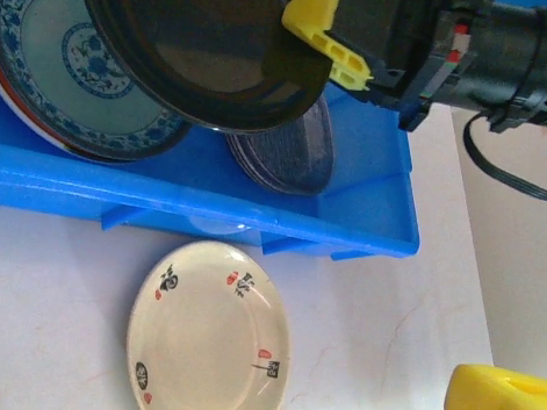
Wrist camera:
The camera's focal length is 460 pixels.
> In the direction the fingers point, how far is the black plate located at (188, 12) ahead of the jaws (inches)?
approx. 7.8 in
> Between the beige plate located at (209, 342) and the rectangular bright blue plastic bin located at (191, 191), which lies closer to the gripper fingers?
the rectangular bright blue plastic bin
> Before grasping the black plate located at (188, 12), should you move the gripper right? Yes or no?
no
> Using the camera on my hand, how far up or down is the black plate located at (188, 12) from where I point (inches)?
up by 2.6 in
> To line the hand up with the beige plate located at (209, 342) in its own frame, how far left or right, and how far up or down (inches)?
left by 0.1 in, down by 6.1 in
